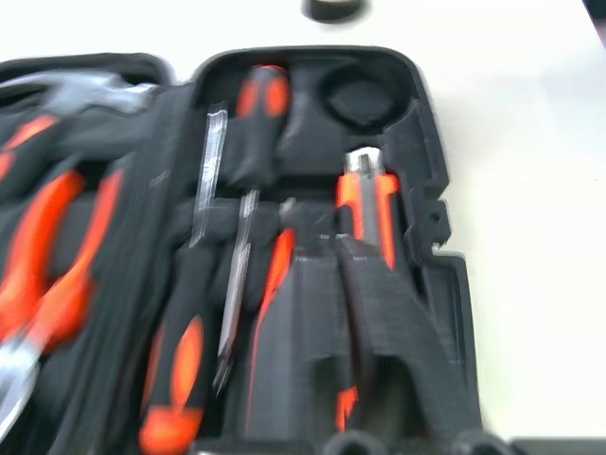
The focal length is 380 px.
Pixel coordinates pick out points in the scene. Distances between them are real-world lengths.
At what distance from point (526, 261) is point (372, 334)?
0.166 metres

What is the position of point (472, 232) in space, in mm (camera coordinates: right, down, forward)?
(91, 2, 201)

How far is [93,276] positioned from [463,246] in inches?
7.31

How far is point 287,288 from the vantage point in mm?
71

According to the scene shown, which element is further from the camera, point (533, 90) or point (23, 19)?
point (23, 19)

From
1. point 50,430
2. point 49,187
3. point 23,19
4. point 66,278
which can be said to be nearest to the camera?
point 50,430

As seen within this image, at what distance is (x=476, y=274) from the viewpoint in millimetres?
190

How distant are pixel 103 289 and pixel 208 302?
0.162 feet

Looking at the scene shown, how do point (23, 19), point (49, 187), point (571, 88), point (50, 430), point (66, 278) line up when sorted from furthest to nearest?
point (23, 19) → point (571, 88) → point (49, 187) → point (66, 278) → point (50, 430)

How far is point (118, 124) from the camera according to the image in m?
0.226

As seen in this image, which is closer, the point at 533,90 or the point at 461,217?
the point at 461,217

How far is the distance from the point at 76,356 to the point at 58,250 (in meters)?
0.061

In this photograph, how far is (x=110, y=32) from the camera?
0.309m

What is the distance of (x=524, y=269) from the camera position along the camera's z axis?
189mm

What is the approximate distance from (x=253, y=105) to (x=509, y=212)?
0.157m

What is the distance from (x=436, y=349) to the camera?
0.060 meters

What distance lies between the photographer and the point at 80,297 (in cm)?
17.2

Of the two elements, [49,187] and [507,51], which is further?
[507,51]

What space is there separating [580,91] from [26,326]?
34.1 cm

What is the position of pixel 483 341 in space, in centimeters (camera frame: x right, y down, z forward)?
(8.4, 5.3, 17.5)

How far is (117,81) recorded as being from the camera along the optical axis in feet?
0.813

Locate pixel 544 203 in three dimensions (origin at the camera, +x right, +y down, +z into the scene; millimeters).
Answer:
(134, -15, 206)

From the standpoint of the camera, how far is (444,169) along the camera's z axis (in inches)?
7.46
